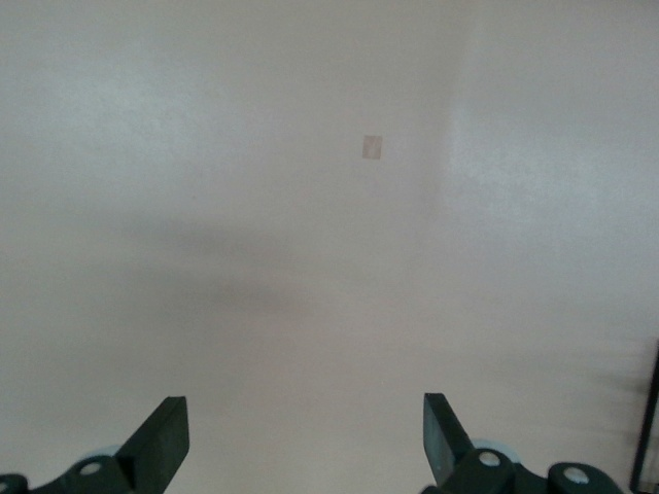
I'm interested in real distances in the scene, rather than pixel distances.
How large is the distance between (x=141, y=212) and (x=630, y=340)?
2.263ft

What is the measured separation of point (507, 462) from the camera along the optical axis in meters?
0.102

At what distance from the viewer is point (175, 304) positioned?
574mm

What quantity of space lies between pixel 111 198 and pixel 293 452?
453mm

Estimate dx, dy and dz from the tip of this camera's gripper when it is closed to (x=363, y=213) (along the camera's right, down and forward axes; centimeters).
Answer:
(5.2, -11.3, 37.0)

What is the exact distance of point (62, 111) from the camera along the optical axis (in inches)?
21.64

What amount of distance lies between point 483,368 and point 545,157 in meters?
0.292

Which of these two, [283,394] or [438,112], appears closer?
[438,112]

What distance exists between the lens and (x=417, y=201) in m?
0.526

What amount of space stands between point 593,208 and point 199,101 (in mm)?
536

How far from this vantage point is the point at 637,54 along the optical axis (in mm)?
482

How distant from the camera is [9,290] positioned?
59.2cm

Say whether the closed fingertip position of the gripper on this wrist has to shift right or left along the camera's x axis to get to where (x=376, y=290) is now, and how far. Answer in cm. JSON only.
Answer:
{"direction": "right", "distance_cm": 7.0}

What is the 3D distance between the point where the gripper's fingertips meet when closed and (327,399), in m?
0.437

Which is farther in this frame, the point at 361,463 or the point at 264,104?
the point at 361,463

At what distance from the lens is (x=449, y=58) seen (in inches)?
19.68

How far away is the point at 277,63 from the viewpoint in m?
0.518

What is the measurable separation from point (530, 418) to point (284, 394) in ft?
1.142

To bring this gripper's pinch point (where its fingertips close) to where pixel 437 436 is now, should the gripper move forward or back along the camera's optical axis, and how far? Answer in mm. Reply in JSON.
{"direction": "back", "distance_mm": 35}

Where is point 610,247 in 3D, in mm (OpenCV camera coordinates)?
(360, -5, 514)

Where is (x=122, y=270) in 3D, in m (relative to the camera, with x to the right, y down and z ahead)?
(-0.305, 0.027, 0.574)

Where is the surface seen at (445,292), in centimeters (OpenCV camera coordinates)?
(15.2, 5.6, 53.9)

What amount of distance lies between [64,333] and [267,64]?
1.616 feet

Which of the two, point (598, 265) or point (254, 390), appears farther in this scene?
point (254, 390)

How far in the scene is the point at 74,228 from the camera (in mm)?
571
